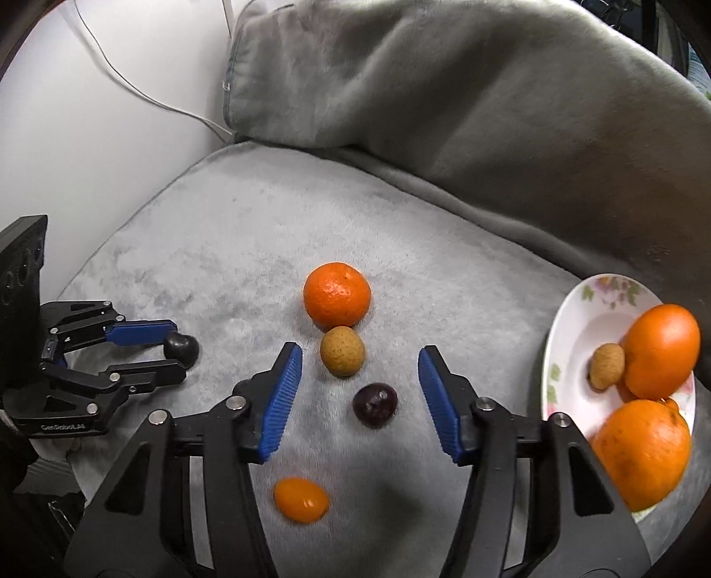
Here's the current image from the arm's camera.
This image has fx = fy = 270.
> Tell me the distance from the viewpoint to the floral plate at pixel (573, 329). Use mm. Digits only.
129
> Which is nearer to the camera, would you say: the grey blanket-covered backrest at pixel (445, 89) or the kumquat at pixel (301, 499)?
kumquat
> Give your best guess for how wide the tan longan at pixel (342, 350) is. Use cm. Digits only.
2.5
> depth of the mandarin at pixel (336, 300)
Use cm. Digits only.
15.1
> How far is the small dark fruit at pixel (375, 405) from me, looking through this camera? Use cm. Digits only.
12.6
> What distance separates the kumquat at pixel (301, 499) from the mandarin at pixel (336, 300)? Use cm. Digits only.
10.8
